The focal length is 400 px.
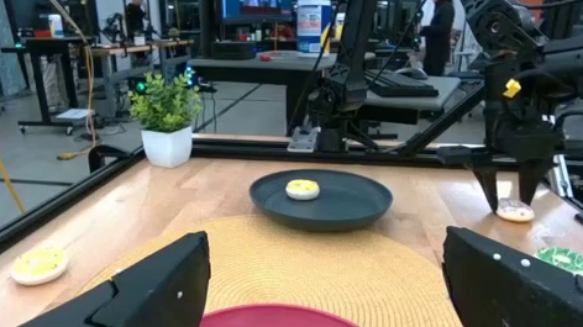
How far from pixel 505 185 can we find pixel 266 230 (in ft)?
1.347

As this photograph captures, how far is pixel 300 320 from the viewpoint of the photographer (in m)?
0.322

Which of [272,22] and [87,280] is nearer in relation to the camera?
[87,280]

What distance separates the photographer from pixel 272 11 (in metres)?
1.531

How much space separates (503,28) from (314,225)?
336mm

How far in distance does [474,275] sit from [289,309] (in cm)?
26.1

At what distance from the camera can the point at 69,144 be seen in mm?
3200

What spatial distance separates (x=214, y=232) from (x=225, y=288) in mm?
118

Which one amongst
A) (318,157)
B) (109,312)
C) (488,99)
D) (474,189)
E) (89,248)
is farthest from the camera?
(318,157)

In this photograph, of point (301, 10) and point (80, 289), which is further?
point (301, 10)

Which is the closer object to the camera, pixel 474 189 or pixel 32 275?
pixel 32 275

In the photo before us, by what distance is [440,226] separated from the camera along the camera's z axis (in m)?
0.523

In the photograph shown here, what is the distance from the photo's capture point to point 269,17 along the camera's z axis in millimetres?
1513

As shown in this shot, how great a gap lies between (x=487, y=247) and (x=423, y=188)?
584 millimetres

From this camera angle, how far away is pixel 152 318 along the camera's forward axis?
0.071 meters

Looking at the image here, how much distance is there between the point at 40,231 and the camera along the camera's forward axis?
1.638 feet

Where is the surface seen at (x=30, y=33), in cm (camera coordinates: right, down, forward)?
(-229.6, -113.9, 346.2)

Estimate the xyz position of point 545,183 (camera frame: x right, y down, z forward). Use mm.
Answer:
(421, 33, 665)

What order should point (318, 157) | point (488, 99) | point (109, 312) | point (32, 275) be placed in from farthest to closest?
point (318, 157)
point (488, 99)
point (32, 275)
point (109, 312)

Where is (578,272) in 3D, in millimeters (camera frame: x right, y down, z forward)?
(301, 114, 418)

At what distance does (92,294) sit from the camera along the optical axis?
0.069m

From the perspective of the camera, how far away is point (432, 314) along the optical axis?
14.08 inches

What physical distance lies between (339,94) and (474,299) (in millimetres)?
642
